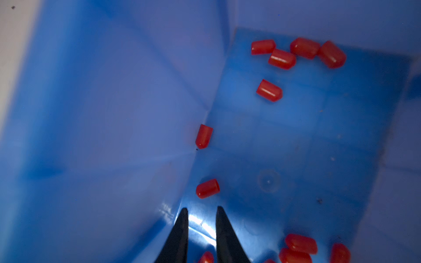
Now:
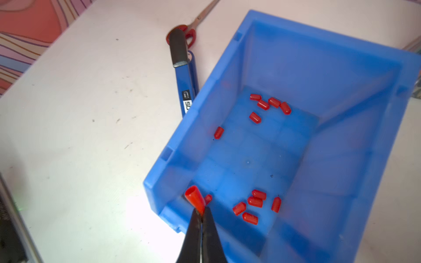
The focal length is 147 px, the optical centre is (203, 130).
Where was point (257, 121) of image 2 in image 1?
[274, 96]
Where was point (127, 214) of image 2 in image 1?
out of view
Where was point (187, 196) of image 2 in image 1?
moved
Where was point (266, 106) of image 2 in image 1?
[289, 61]
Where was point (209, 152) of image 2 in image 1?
[194, 175]
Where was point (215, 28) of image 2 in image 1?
out of view
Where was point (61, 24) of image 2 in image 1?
out of view
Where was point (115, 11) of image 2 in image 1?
out of view
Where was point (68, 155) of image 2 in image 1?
out of view
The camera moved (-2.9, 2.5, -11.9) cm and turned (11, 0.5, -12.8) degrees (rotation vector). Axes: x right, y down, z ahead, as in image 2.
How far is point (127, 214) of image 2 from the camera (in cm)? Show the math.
In image 1: out of view, so can't triangulate
Depth by eye ~ 23.8 cm
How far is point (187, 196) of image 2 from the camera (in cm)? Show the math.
In image 1: it moved, so can't triangulate
Depth by eye ~ 9.3 cm
